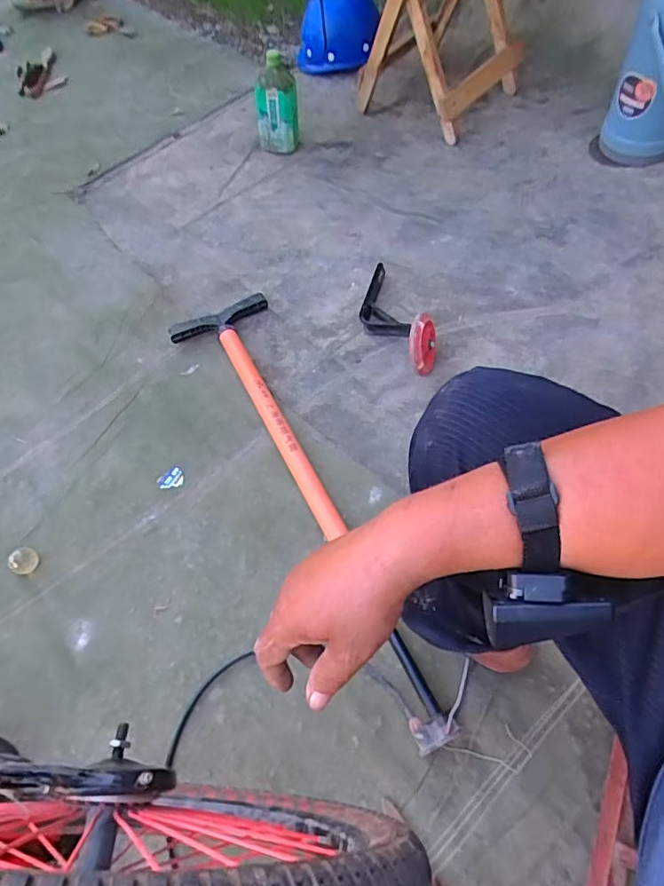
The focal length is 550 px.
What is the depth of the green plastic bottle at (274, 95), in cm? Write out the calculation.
Opposite edges: (273, 49), (280, 154)
Real span ≈ 25.1 cm
Apparent span = √((280 - 273)² + (154 - 49)²) = 105 px
Distance = focal length × real span / apparent span = 550 × 25.1 / 105 = 131.5 cm
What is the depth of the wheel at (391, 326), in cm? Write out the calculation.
Opposite edges: (366, 291), (434, 367)
Real span ≈ 18.6 cm
Apparent span = √((434 - 366)² + (367 - 291)²) = 102 px
Distance = focal length × real span / apparent span = 550 × 18.6 / 102 = 100.3 cm
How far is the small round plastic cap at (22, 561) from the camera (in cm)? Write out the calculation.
Opposite edges: (7, 561), (41, 561)
Real span ≈ 5.3 cm
Apparent span = 41 - 7 = 34 px
Distance = focal length × real span / apparent span = 550 × 5.3 / 34 = 85.7 cm
